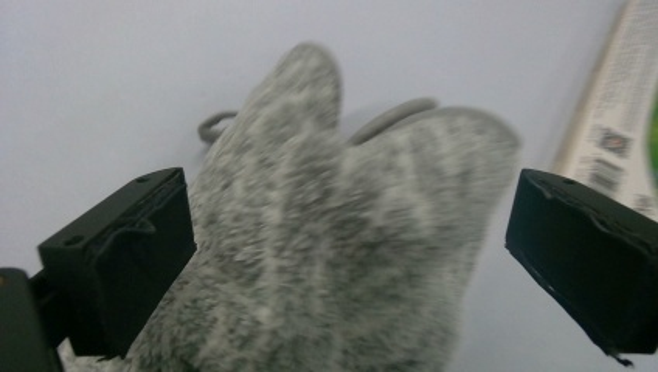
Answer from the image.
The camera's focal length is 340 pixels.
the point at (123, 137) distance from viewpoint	185 millimeters.
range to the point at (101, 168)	179 millimeters.
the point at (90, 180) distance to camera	176 millimeters.
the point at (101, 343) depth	61 millimeters.
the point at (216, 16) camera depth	216 millimeters.
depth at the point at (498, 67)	207 millimeters.
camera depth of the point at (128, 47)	206 millimeters.
